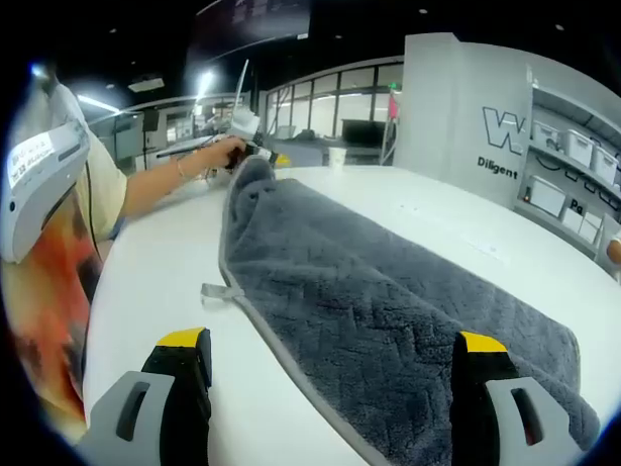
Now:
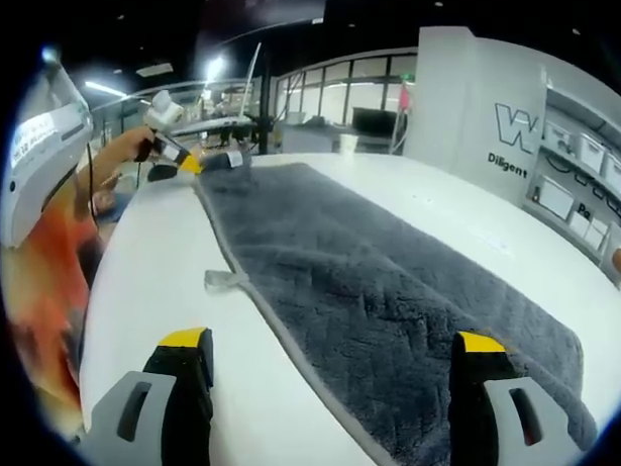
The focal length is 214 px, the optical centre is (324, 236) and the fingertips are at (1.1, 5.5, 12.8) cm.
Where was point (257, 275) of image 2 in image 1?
[252, 291]
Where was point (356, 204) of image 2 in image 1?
[345, 217]
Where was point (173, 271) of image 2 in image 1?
[171, 285]
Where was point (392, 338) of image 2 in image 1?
[381, 346]
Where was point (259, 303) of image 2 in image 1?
[253, 317]
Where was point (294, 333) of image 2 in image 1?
[287, 344]
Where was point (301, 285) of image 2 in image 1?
[293, 299]
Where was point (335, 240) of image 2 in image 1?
[324, 253]
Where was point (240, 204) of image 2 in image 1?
[234, 221]
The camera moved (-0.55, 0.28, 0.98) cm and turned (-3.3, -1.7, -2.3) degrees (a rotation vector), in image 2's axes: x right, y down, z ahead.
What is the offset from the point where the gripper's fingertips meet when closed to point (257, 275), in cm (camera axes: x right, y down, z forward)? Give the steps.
Match in image 1: (252, 291)
Lens distortion: small
With the camera's turn undone = (252, 291) rotated by (3.3, 1.7, 2.3) degrees = (258, 275)
Parallax in x = 258 - 257 = 1 px, too small to triangulate
Depth by eye ≈ 18.9 cm
Right of the camera ≈ -6.2 cm
Down from the camera ≈ 3.7 cm
Offset = (right, down, depth) - fingertips = (-6.2, 3.7, 18.9) - (1.1, 5.5, 12.8) = (-7.3, -1.8, 6.1) cm
Is that point where the fingertips would close? no
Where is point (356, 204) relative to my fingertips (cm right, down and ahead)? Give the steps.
Match in image 1: (345, 217)
Lens distortion: small
With the camera's turn undone = (345, 217) rotated by (3.3, 1.7, 2.3) degrees = (353, 205)
Parallax in x = 353 - 356 = -3 px, too small to triangulate
Depth by eye ≈ 36.0 cm
Right of the camera = (x - centre x) * depth / focal length = (356 - 324) * 36.0 / 214 = 5.4 cm
Down from the camera = (y - centre y) * depth / focal length = (204 - 236) * 36.0 / 214 = -5.4 cm
Offset = (right, down, depth) - fingertips = (5.4, -5.4, 36.0) - (1.1, 5.5, 12.8) = (4.3, -10.9, 23.2) cm
Is that point where the fingertips would close? no
